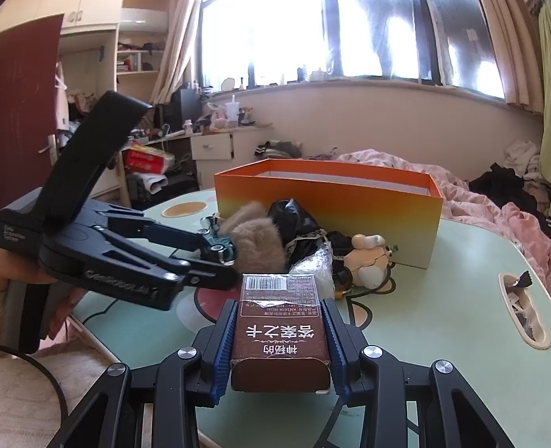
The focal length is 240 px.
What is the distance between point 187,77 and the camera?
1.950m

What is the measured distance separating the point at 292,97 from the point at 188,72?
3.693ft

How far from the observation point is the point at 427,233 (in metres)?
0.185

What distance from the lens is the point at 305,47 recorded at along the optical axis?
1.536m

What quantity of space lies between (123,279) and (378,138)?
1627 mm

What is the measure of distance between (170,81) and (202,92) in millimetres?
339

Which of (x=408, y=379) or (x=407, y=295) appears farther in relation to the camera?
(x=407, y=295)

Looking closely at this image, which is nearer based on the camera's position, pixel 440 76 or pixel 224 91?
pixel 440 76

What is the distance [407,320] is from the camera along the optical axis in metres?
0.143

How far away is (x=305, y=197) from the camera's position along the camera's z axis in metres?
0.233

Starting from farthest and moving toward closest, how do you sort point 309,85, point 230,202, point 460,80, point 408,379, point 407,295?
1. point 309,85
2. point 460,80
3. point 230,202
4. point 407,295
5. point 408,379

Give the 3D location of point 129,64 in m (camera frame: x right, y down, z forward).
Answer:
(-1.408, -1.591, 1.693)

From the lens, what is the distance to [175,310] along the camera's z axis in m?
0.165

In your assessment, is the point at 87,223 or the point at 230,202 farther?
the point at 230,202

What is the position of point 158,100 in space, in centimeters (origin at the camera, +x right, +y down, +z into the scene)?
(-110.5, -120.1, 193.8)

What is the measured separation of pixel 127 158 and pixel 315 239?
1.930 metres

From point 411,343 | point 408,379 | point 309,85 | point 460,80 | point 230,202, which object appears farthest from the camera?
point 309,85

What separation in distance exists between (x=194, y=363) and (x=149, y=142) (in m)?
2.138

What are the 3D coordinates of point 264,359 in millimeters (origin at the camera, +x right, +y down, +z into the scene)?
(-4, 50, 81)

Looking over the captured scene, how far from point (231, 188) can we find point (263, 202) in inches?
1.84

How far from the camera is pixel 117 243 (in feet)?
0.407

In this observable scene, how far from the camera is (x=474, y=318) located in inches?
5.08

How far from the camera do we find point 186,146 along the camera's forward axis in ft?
5.921
